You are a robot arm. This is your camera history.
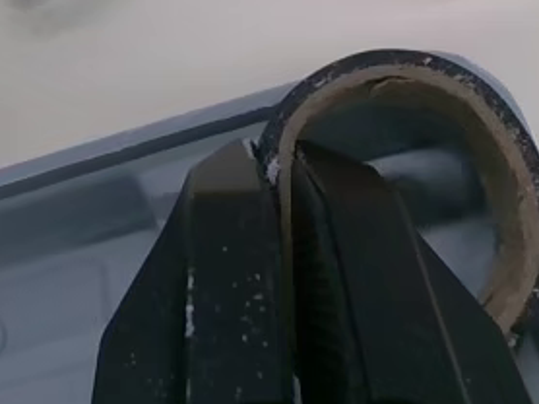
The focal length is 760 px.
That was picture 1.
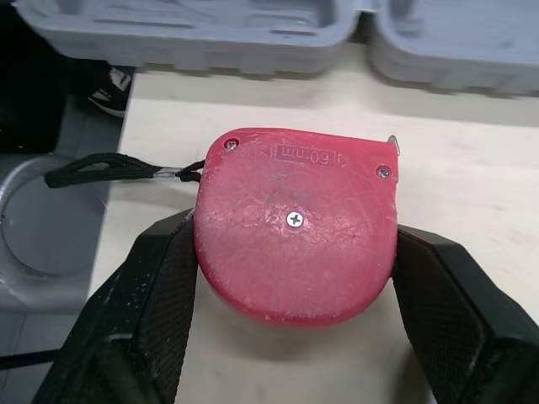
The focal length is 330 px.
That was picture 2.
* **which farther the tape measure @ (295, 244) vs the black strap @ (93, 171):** black strap
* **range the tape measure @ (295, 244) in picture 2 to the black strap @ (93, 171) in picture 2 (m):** 0.074
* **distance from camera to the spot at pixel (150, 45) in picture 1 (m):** 0.153
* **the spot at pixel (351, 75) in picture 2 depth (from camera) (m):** 0.130
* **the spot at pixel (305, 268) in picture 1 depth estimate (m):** 0.077
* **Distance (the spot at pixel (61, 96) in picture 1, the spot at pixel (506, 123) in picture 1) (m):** 0.093
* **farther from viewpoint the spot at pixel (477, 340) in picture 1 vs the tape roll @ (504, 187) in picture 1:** tape roll @ (504, 187) in picture 1
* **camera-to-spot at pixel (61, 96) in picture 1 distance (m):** 0.153
